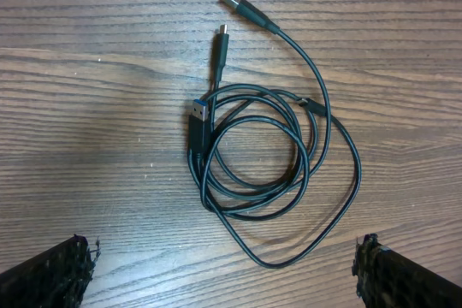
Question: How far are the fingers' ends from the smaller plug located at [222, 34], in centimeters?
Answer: approx 17.0 cm

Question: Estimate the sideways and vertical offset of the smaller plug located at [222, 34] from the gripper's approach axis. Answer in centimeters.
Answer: The gripper should go 0.3 cm left and 6.1 cm up.

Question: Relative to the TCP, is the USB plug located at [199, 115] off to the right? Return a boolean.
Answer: False

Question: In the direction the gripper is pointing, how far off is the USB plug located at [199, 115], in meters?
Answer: 0.122 m in the pointing direction.

